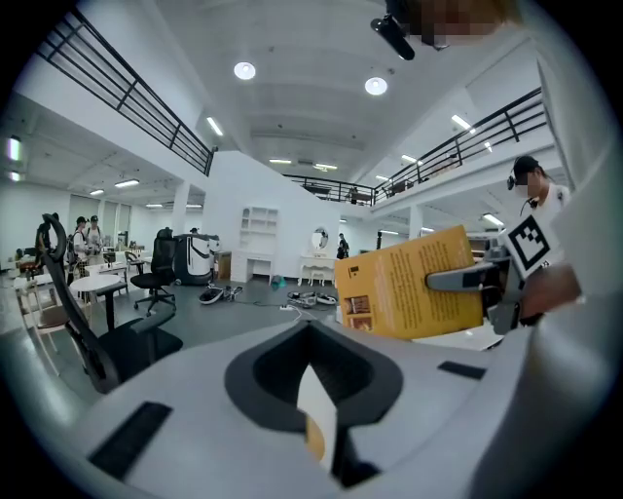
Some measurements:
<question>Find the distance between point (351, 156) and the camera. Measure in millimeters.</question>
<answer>approx. 6749 millimeters</answer>
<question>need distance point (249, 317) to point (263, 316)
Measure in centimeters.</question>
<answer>approx. 19.6 centimeters</answer>
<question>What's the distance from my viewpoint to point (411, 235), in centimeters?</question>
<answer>approx. 336.8 centimeters</answer>
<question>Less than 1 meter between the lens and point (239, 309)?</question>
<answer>no</answer>
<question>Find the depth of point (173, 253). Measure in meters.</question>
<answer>approx. 1.789 meters</answer>
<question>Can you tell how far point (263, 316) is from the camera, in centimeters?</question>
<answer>approx. 197.7 centimeters</answer>
